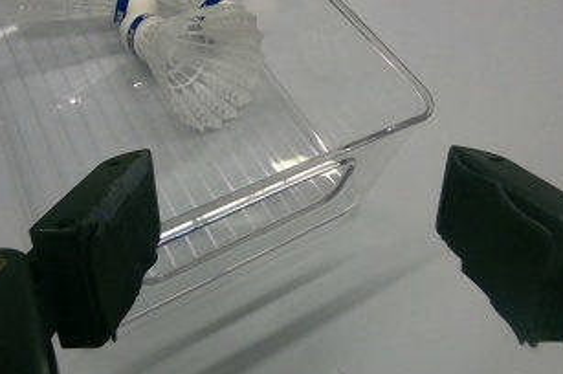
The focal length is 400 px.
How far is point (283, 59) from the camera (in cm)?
26.0
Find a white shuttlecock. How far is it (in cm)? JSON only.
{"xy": [198, 52], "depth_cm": 21.9}
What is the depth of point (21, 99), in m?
0.216
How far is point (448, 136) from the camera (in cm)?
24.6
